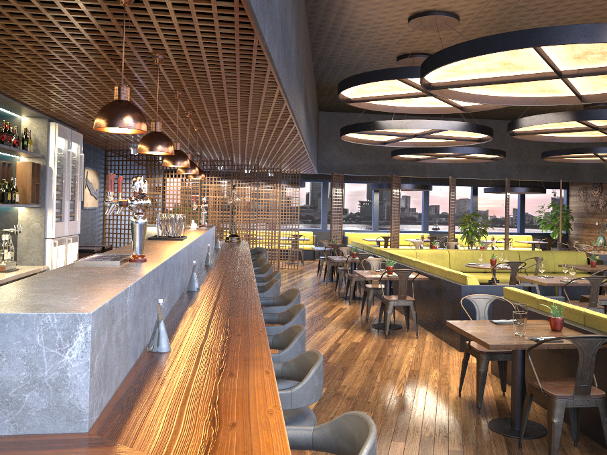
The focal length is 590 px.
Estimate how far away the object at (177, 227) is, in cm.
483.9
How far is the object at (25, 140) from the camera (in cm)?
645.6
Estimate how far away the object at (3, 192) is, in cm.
612.7
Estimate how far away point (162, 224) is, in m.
4.781
